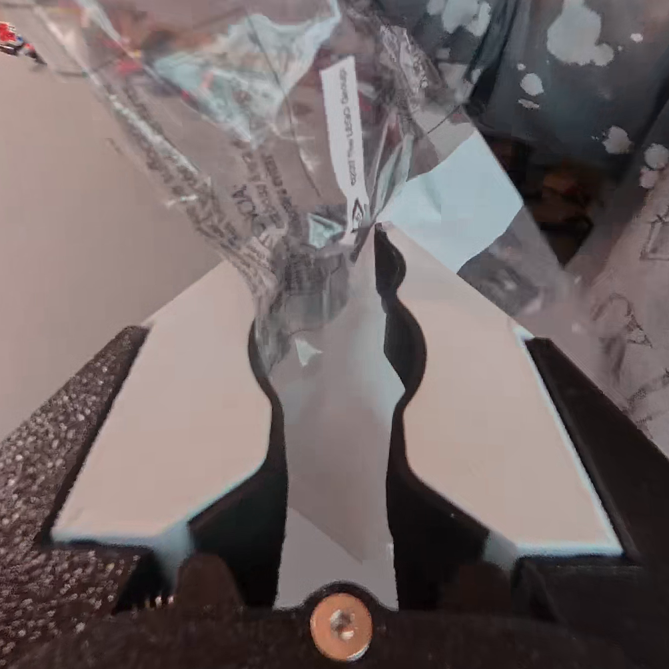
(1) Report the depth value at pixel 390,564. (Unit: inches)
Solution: Roughly 11.1 inches.
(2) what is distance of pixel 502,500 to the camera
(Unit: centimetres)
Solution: Roughly 7.0 centimetres.
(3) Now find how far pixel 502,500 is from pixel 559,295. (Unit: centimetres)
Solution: Roughly 27.6 centimetres.
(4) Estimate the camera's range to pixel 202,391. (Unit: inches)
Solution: Roughly 3.3 inches.
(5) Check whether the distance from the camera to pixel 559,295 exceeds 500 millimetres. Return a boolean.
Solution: False
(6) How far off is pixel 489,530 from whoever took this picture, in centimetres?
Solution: Roughly 6.7 centimetres.
